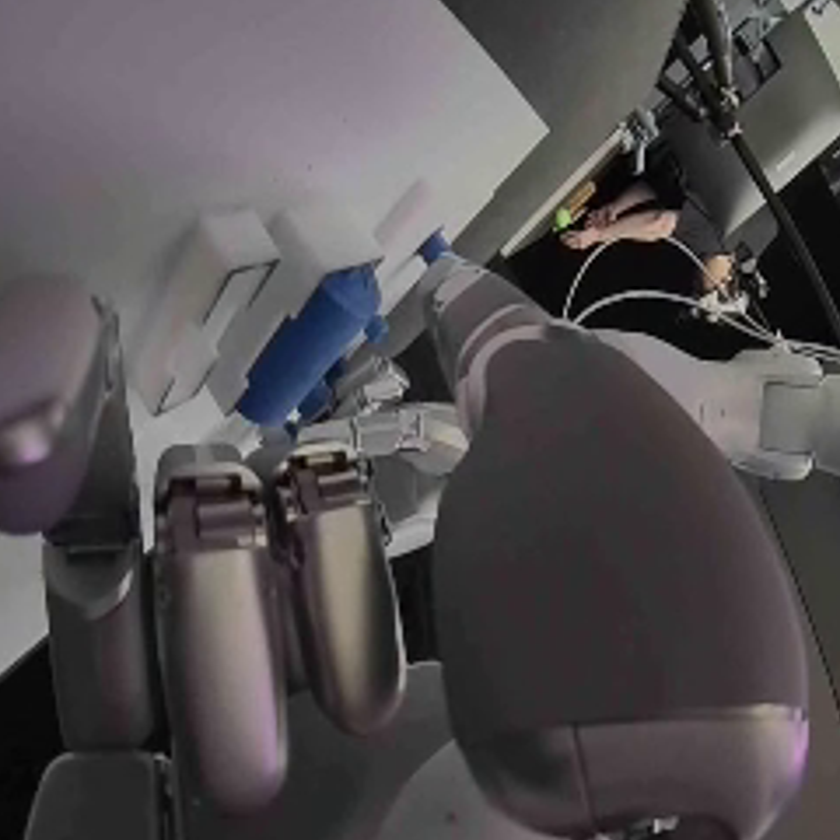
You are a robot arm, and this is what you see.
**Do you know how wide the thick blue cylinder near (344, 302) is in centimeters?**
1.9 cm

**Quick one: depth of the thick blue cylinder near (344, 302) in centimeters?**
14.2 cm

